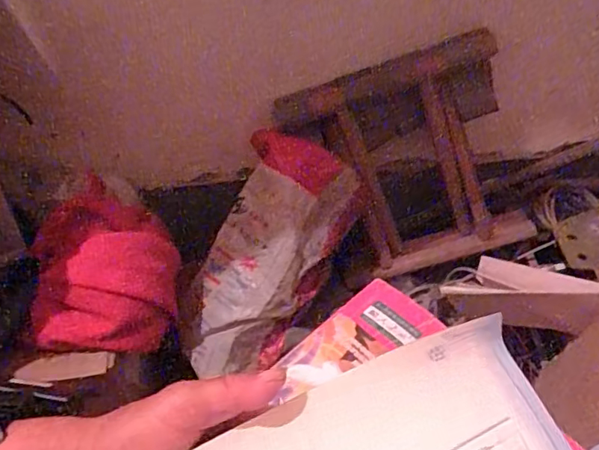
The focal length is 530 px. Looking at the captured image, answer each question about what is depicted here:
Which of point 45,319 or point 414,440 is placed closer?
point 414,440

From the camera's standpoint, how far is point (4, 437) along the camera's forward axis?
28.1 centimetres

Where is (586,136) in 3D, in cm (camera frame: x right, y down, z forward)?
(42.2, -13.0, 78.4)

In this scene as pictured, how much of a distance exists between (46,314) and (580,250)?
2.235 feet

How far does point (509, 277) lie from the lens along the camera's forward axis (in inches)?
26.64

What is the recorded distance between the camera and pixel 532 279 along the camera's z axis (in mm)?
673

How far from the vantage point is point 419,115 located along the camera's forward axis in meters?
0.698

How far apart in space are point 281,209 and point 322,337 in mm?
306

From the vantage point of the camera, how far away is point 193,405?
27.4 centimetres

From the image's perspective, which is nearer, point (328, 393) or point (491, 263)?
point (328, 393)

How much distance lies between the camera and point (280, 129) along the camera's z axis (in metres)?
0.708

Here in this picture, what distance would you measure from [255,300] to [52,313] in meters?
0.233

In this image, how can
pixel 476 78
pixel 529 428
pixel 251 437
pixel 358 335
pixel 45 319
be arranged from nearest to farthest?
pixel 251 437 < pixel 529 428 < pixel 358 335 < pixel 45 319 < pixel 476 78

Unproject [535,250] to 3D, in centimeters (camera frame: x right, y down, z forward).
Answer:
(33.4, 3.5, 75.5)

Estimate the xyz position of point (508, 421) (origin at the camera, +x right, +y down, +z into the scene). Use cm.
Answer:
(12.6, 11.8, 32.1)

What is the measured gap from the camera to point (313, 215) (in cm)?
67.4

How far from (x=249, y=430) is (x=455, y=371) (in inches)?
5.15

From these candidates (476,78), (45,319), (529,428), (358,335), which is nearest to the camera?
(529,428)

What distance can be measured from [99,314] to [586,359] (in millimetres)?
549

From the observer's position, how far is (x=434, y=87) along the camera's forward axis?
67.5 cm

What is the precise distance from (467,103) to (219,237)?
0.363m

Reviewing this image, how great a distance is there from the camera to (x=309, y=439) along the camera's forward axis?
0.299 m

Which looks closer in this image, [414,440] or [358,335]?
[414,440]
